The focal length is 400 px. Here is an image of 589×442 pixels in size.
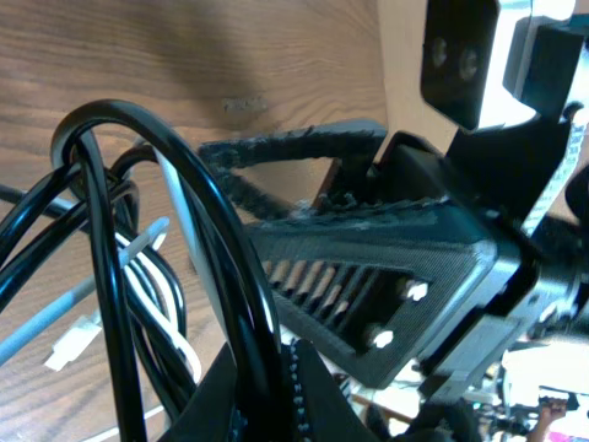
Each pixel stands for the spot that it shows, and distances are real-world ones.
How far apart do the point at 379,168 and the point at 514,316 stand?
7.5 centimetres

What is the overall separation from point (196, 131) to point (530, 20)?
344 mm

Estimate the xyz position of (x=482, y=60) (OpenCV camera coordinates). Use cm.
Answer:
(5.4, -4.6, 11.7)

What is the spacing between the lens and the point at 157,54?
14.48 inches

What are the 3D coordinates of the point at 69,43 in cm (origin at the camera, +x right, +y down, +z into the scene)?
(-17.4, -13.7, 29.6)

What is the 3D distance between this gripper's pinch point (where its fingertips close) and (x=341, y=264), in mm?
36

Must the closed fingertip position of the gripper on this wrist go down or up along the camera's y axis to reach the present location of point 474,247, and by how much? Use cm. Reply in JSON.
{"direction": "up", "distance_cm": 2.7}

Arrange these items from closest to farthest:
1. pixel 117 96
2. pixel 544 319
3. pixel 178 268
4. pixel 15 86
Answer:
pixel 544 319
pixel 15 86
pixel 117 96
pixel 178 268

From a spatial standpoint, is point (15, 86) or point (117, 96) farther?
point (117, 96)

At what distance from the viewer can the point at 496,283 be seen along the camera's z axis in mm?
120

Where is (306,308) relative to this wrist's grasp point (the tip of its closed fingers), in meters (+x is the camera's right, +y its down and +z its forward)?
(0.010, -0.006, 0.031)

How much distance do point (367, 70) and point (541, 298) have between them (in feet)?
2.471

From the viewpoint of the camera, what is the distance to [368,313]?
0.410ft

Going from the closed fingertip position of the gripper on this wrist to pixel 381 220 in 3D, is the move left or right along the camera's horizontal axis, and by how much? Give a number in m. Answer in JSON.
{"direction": "right", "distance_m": 0.031}

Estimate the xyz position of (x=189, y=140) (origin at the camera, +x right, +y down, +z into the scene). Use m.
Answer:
(-0.107, -0.082, 0.401)

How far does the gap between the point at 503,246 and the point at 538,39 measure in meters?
0.058

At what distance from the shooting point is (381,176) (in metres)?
0.170

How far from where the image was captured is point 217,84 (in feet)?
1.439

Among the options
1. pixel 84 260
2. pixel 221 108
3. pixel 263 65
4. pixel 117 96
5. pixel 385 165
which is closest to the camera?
pixel 385 165

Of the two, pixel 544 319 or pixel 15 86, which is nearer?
pixel 544 319

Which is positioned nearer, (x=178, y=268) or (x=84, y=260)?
(x=84, y=260)

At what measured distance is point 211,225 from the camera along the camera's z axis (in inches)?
3.27

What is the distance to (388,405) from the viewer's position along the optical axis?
7.583 feet

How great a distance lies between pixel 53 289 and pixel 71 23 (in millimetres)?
204

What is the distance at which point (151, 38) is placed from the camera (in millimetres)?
362

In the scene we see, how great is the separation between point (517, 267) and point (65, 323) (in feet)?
0.981

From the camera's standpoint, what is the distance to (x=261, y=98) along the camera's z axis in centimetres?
50.8
